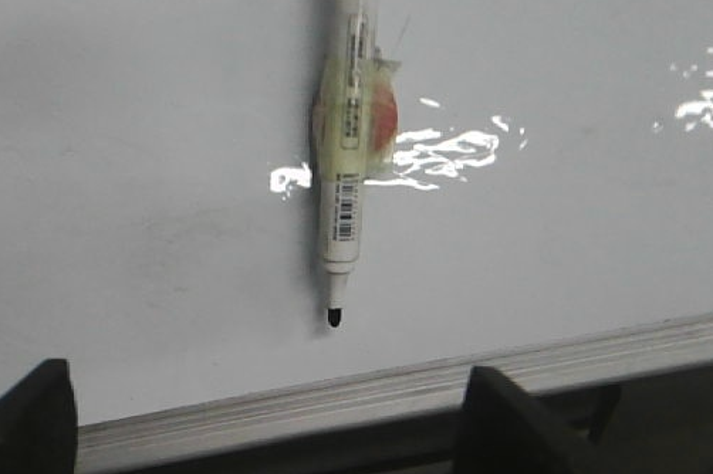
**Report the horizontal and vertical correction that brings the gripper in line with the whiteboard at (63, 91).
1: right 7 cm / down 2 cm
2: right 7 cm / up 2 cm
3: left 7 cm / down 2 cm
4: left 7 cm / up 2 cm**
4

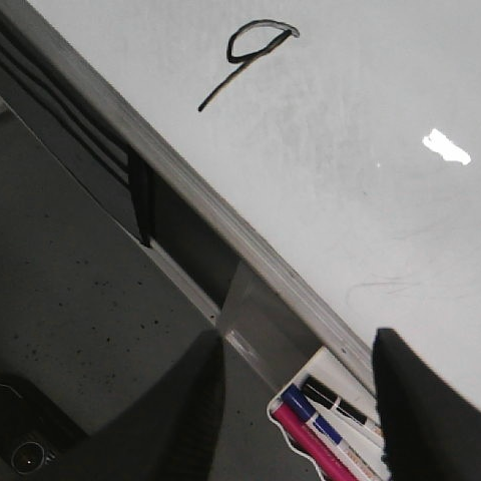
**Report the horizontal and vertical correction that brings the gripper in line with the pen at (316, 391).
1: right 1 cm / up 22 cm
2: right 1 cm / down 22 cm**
2

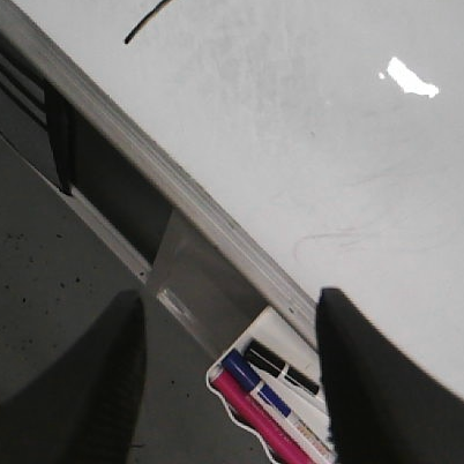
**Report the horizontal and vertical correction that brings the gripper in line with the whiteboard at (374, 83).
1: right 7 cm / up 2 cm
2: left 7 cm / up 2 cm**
1

